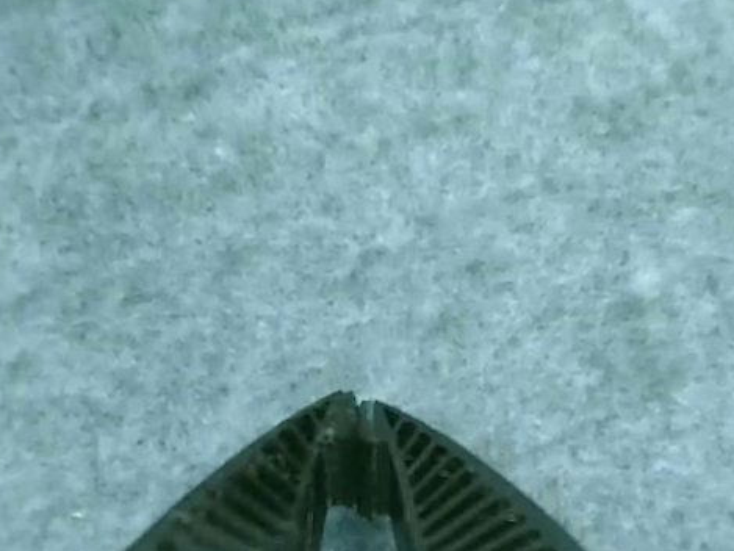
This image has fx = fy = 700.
In this image, is point (89, 5) over 30 centimeters away from the camera? No
the camera and point (656, 58) less than 8.9 centimeters apart? No
Distance of point (5, 58) from the lens (cm)? Round it. 14 centimeters
